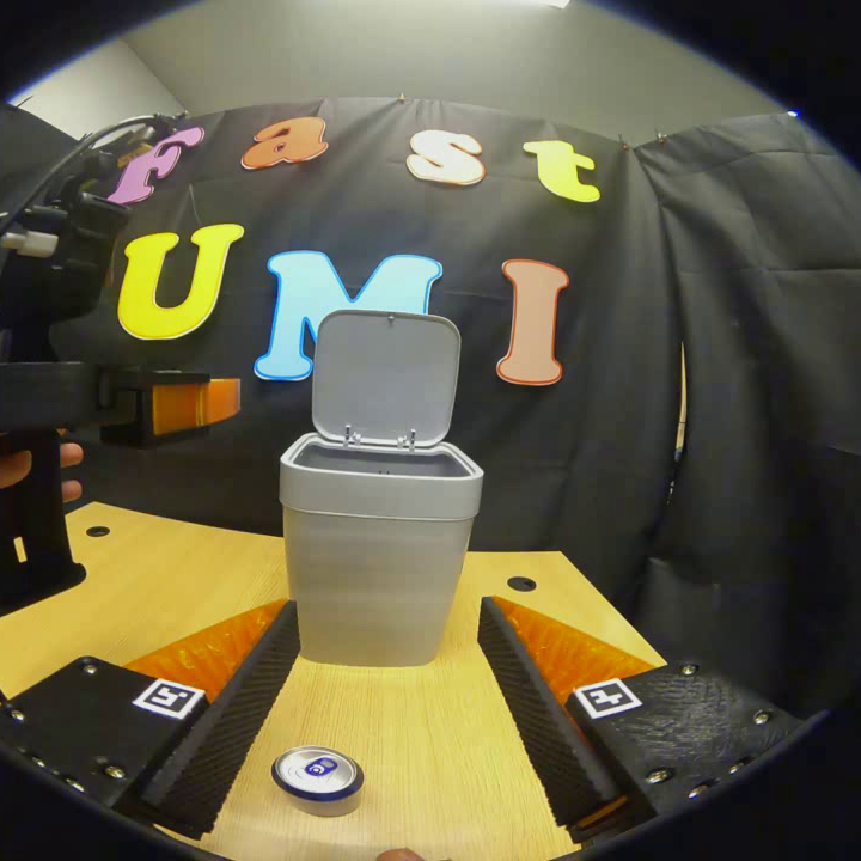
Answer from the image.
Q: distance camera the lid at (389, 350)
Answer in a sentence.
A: The camera's distance to the lid at (389, 350) comes out to 482 mm.
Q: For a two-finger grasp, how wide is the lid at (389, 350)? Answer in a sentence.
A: The true width of the lid at (389, 350) is 190 mm.
